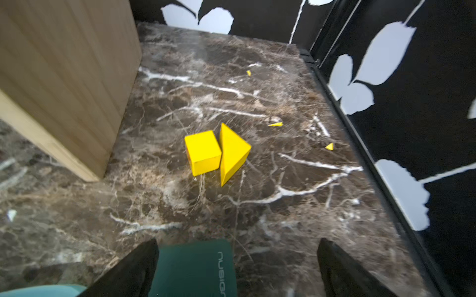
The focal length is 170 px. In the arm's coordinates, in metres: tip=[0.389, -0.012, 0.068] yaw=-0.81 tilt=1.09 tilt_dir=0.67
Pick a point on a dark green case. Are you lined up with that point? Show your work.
Dark green case: at (196, 267)
Spot straight below the gripper: (229, 254)
Offset right in the image: about -0.022 m
Offset up in the image: about -0.008 m
Image right, in the arm's axes = (cos(yaw), sin(yaw)) = (cos(-0.81), sin(-0.81)) = (0.689, -0.724)
Image up, in the arm's axes = (-sin(yaw), cos(yaw)) = (0.724, 0.689)
Move = offset right * image right + offset up * image up = -0.022 * (0.689, -0.724) + (-0.008) * (0.724, 0.689) = (-0.021, 0.010) m
Target = tip + move = (0.389, -0.012) + (-0.021, 0.010) = (0.368, -0.002) m
Distance to move = sqrt((-0.021)^2 + 0.010^2) = 0.023 m
Lined up (within 0.02 m)? 0.023 >= 0.02, so no
